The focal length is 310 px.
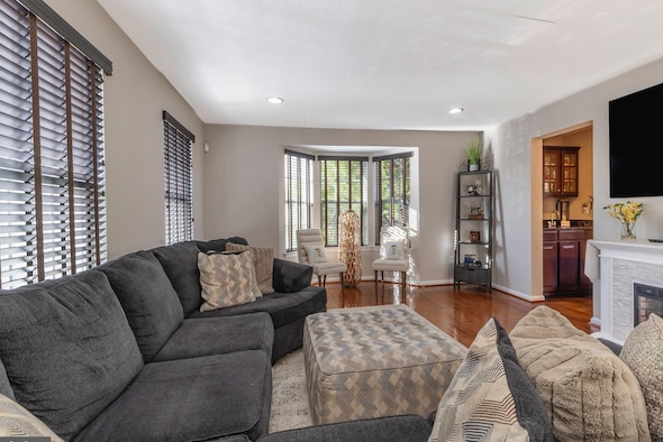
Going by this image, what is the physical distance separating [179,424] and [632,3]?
3289 millimetres

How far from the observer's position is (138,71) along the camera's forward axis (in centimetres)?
247

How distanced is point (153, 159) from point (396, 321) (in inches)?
93.7

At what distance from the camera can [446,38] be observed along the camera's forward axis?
2322 mm

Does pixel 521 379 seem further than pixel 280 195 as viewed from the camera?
No

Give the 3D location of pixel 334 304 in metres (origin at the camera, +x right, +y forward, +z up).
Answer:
(0.04, 4.15, -1.11)

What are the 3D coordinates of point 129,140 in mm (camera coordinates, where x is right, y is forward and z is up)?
(-1482, 2306, 591)

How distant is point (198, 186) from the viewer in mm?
4197

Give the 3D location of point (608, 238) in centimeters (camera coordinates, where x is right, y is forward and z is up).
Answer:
(280, 314, -18)

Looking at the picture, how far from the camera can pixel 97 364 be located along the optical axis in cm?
116

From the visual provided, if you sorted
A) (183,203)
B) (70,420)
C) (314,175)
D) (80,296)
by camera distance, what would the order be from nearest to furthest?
(70,420) < (80,296) < (183,203) < (314,175)

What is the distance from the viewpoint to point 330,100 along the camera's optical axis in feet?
11.8

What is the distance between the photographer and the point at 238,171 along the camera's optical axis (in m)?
4.63

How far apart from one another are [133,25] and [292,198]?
3247 mm

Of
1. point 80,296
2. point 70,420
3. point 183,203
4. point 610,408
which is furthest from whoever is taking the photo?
point 183,203

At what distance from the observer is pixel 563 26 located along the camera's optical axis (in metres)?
2.17

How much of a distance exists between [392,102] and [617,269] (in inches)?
108

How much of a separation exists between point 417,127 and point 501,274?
257 cm

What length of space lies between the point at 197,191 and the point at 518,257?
4.49 m

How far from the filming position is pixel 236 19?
2.08 meters

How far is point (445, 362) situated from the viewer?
1.55 metres

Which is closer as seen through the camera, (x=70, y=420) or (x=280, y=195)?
(x=70, y=420)
